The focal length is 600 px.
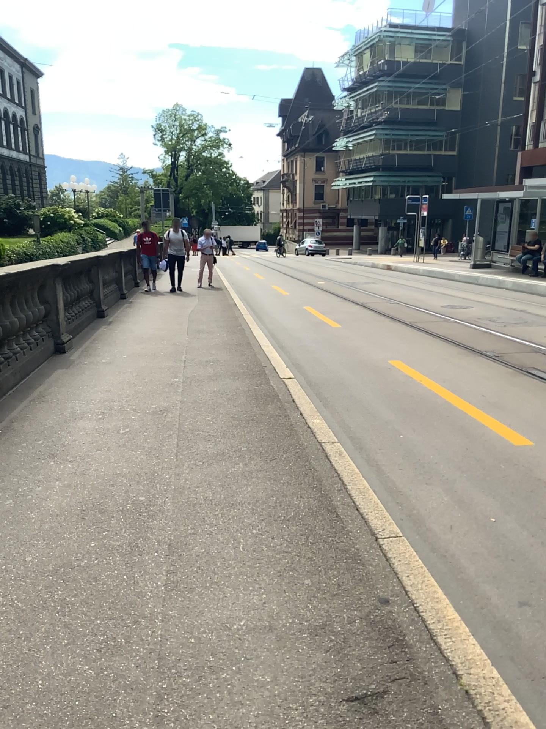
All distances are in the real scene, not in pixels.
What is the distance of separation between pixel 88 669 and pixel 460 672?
1.25 m

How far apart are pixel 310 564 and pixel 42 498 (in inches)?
61.8

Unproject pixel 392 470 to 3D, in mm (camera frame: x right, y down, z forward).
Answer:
(817, 767, 4082)

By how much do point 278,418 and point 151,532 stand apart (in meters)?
2.05

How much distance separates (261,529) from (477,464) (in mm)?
1926

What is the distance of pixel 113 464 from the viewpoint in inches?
151

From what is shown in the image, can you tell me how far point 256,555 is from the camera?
9.08 ft

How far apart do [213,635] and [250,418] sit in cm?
268

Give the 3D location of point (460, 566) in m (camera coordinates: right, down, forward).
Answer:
(0.90, 1.00, 2.88)

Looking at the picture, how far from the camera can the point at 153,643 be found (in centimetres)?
215

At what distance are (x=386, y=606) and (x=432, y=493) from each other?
4.71 ft

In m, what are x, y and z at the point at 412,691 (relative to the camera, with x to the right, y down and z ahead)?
(0.45, 1.08, 1.94)

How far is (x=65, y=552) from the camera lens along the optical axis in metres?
2.76

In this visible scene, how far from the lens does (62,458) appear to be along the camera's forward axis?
3.95m

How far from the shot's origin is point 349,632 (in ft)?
7.32

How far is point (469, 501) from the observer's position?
3602mm

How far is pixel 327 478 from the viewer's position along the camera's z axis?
3.68 meters

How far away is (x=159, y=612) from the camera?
2.33 meters
